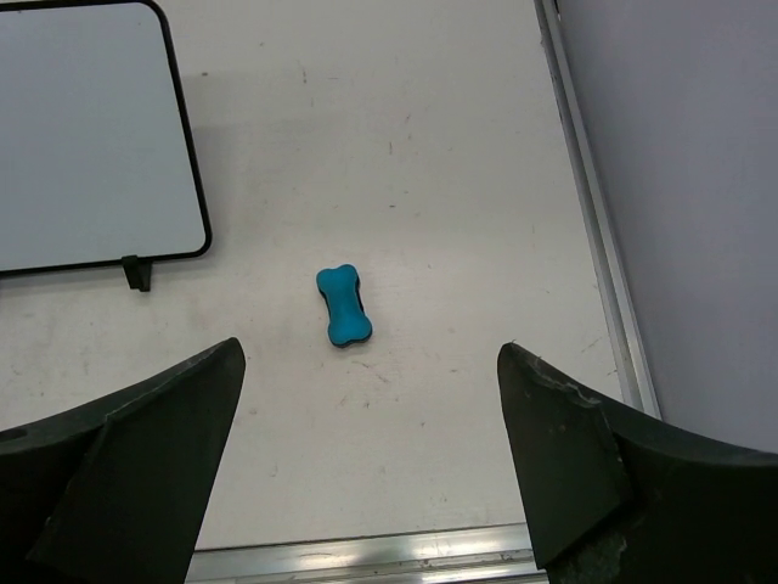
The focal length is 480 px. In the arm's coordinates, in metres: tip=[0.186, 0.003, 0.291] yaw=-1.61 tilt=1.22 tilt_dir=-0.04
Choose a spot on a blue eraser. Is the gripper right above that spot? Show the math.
Blue eraser: pixel (349, 327)
Spot straight below the gripper: (383, 425)
Gap right in the image ~ -0.030 m
Gap up in the image ~ 0.080 m
Image right, in the arm's axes = (cos(yaw), sin(yaw)) = (cos(-1.61), sin(-1.61)) = (-0.039, -0.999)
Image up, in the arm's axes = (-sin(yaw), cos(yaw)) = (0.999, -0.039)
Move = gap right * image right + gap up * image up = -0.030 * (-0.039, -0.999) + 0.080 * (0.999, -0.039) = (0.081, 0.027) m
Goal = tip + move = (0.186, 0.003) + (0.081, 0.027) = (0.267, 0.030) m
Distance to move = sqrt(0.081**2 + 0.027**2) = 0.085 m
Lined up (within 0.02 m)? 0.085 >= 0.02, so no
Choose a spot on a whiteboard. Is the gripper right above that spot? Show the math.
Whiteboard: pixel (101, 187)
Spot straight below the gripper: (383, 425)
Gap right in the image ~ -0.246 m
Gap up in the image ~ 0.192 m
Image right, in the arm's axes = (cos(yaw), sin(yaw)) = (cos(-1.61), sin(-1.61)) = (-0.039, -0.999)
Image up, in the arm's axes = (-sin(yaw), cos(yaw)) = (0.999, -0.039)
Move = gap right * image right + gap up * image up = -0.246 * (-0.039, -0.999) + 0.192 * (0.999, -0.039) = (0.201, 0.238) m
Goal = tip + move = (0.186, 0.003) + (0.201, 0.238) = (0.387, 0.241) m
Distance to move = sqrt(0.201**2 + 0.238**2) = 0.312 m
Lined up (within 0.02 m)? 0.312 >= 0.02, so no
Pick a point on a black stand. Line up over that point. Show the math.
Black stand: pixel (136, 268)
Spot straight below the gripper: (383, 425)
Gap right in the image ~ -0.223 m
Gap up in the image ~ 0.132 m
Image right, in the arm's axes = (cos(yaw), sin(yaw)) = (cos(-1.61), sin(-1.61)) = (-0.039, -0.999)
Image up, in the arm's axes = (-sin(yaw), cos(yaw)) = (0.999, -0.039)
Move = gap right * image right + gap up * image up = -0.223 * (-0.039, -0.999) + 0.132 * (0.999, -0.039) = (0.141, 0.218) m
Goal = tip + move = (0.186, 0.003) + (0.141, 0.218) = (0.327, 0.221) m
Distance to move = sqrt(0.141**2 + 0.218**2) = 0.260 m
Lined up to begin with (within 0.02 m)? 0.260 >= 0.02, so no
